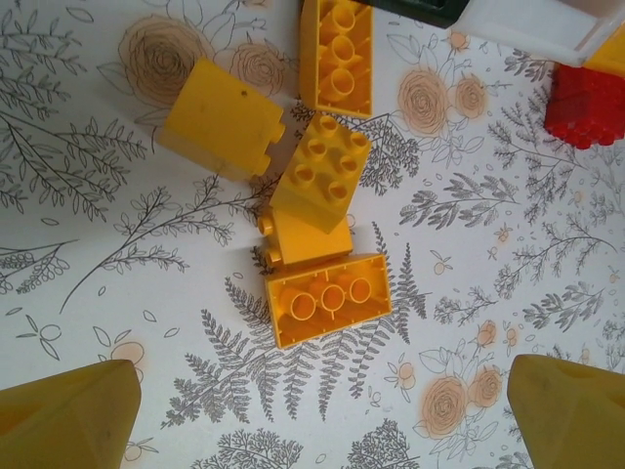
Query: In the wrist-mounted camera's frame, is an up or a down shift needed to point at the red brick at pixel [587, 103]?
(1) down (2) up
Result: 2
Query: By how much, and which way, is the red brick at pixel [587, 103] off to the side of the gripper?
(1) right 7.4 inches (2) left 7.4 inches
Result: 1
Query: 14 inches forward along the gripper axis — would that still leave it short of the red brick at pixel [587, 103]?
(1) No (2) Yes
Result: 1
